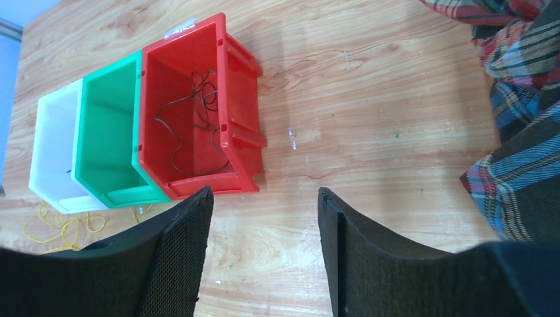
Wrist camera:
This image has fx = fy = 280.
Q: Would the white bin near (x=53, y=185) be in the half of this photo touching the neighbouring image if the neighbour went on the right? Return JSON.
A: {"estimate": "no"}
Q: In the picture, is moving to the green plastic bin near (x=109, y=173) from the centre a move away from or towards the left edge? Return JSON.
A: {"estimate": "towards"}
